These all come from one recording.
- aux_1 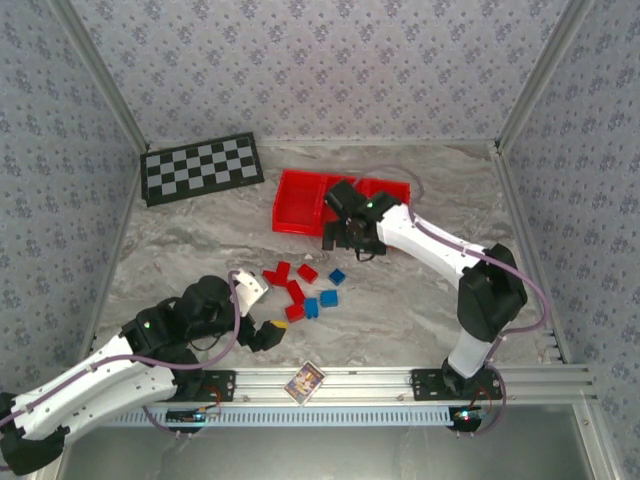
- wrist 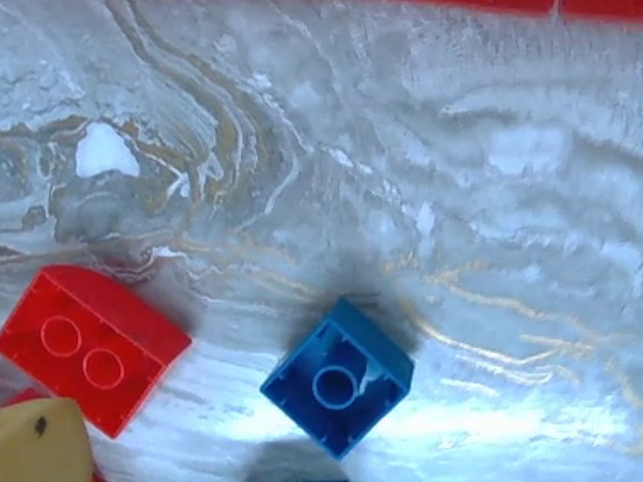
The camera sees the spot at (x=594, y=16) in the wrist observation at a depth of 14.8 centimetres.
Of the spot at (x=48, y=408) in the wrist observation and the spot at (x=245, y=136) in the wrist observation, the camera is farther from the spot at (x=245, y=136) in the wrist observation.
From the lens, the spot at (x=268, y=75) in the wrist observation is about 20.2 centimetres away.
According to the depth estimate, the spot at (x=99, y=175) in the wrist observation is 22.2 centimetres from the camera.
